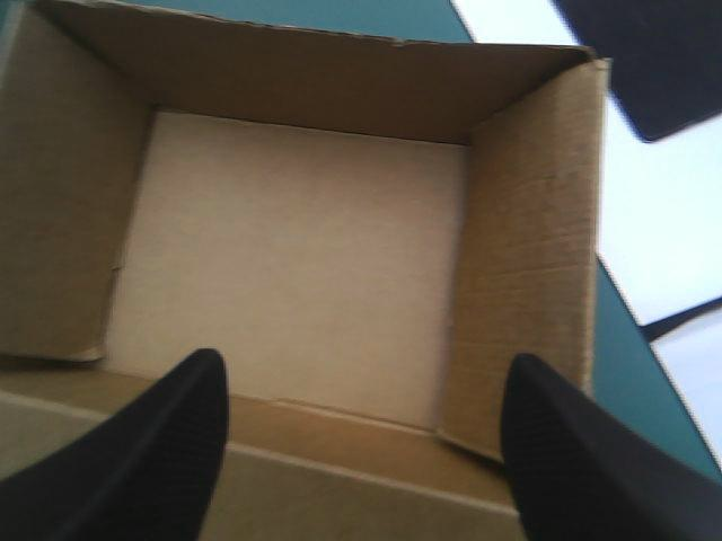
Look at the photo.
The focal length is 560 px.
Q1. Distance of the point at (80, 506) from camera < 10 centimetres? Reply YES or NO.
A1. YES

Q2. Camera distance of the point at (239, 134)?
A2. 36.9 centimetres

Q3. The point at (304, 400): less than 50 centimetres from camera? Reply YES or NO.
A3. YES

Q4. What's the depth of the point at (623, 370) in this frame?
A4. 31.2 centimetres

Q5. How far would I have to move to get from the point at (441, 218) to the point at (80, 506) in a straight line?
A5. 29.2 centimetres

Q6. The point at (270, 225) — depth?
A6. 35.2 centimetres

